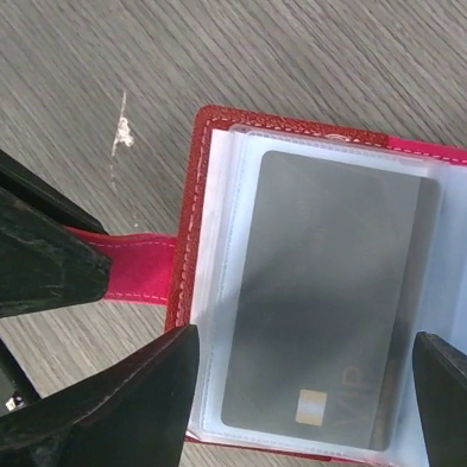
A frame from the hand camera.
1. Right or left: which direction should I push the red strap at column 142, row 252 to widen its gap from the photo's centre line?
left
2. Imagine showing someone this image flipped left-to-right; which object would they see farther right, the red strap at column 142, row 252 or the greyish credit card at column 344, row 215?
the red strap
3. Sliding the greyish credit card at column 344, row 215 straight sideways out of the frame, which way is the shorter trip, right or left?
right
